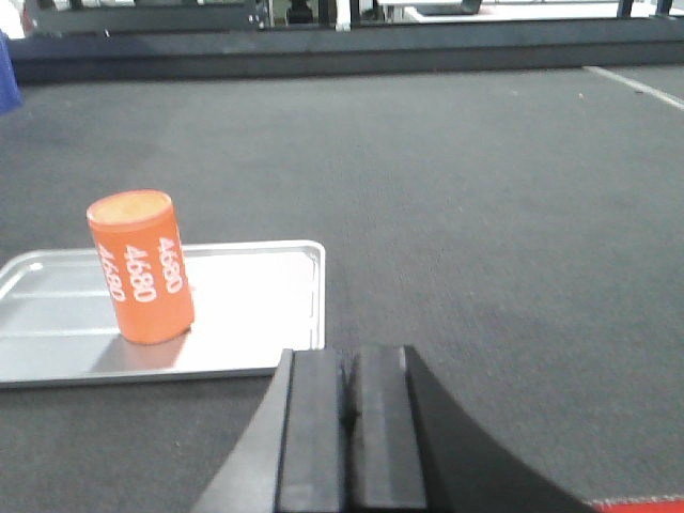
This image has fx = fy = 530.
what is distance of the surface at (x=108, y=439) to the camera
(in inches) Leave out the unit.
10.3
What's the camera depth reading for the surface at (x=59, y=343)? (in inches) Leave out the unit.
12.7
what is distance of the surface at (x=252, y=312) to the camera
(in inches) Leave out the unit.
13.6
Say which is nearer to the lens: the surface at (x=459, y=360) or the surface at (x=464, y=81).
surface at (x=459, y=360)
